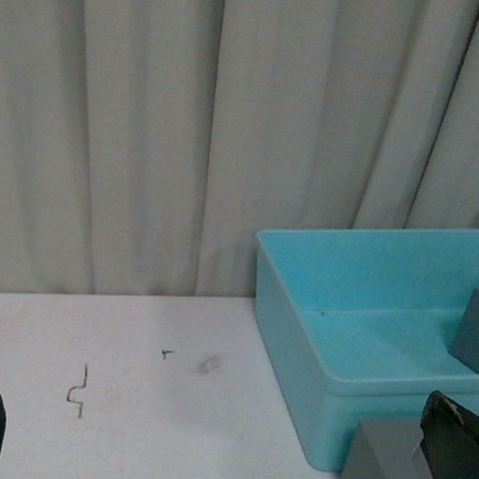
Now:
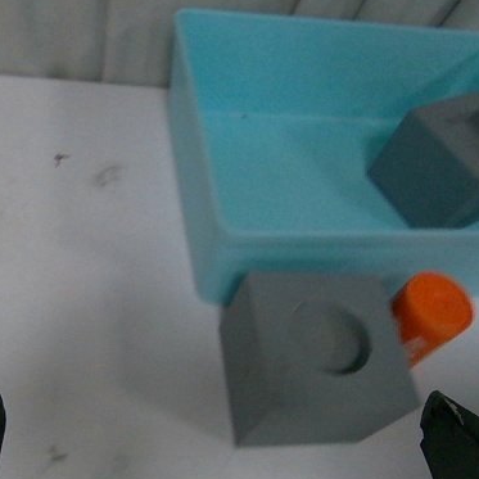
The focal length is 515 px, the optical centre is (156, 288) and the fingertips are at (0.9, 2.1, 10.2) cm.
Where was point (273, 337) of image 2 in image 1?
[399, 474]
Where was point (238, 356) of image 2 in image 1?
out of view
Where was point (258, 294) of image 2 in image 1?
[375, 438]
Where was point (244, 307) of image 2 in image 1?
[363, 452]
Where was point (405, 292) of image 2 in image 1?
out of view
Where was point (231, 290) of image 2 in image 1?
[344, 449]
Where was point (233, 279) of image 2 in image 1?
[344, 436]
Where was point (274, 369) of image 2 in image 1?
out of view
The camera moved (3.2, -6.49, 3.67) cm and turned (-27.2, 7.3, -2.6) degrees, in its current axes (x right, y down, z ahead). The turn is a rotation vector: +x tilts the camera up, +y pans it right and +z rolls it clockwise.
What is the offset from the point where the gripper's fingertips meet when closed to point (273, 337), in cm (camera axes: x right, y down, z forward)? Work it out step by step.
Match in image 1: (399, 474)
Lens distortion: small
With the camera's turn undone = (399, 474) rotated by (27.2, -7.3, 2.6) degrees = (309, 227)
Disparity in y = 227 − 337 = -110 px
Pixels from centre = 227 − 288 = -61 px
Depth = (focal length × move down − pixels from centre × move ahead) ÷ disparity = (515 × (-6.49) − (-61) × 3.67) ÷ (-110) = (-3342.35 − (-223.87)) ÷ (-110) = -3118.48 ÷ (-110) = 28.3 cm
Right of the camera = (x − centre x) × depth ÷ focal length = (273 − 156) × 28.3 ÷ 515 = 6.4 cm
Down from the camera = (y − centre y) × depth ÷ focal length = (337 − 288) × 28.3 ÷ 515 = 2.7 cm
From the fingertips = (right, down, depth) − fingertips = (6.4, 2.7, 28.3) − (0.9, 2.1, 10.2) = (5.5, 0.6, 18.1) cm
Is that point where the fingertips would close? no
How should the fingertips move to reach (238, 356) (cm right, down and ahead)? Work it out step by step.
Match in image 1: out of view, so can't triangulate
Estimated depth ≈ 32.6 cm
Right of the camera = (x − centre x) × depth ÷ focal length = (238 − 156) × 32.6 ÷ 515 = 5.2 cm
Down from the camera = (y − centre y) × depth ÷ focal length = (356 − 288) × 32.6 ÷ 515 = 4.3 cm
From the fingertips = (right, down, depth) − fingertips = (5.2, 4.3, 32.6) − (0.9, 2.1, 10.2) = (4.3, 2.2, 22.4) cm
Is that point where the fingertips would close? no
